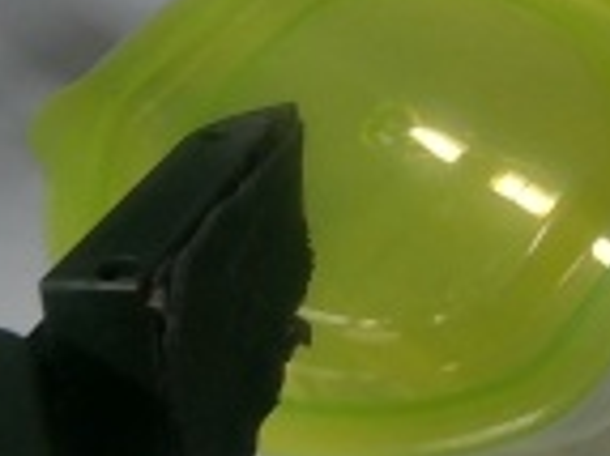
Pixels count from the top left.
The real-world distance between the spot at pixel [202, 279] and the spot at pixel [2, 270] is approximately 17.0 cm.
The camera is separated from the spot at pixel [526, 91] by 14.4 cm.
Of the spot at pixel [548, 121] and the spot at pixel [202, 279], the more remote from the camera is the spot at pixel [548, 121].
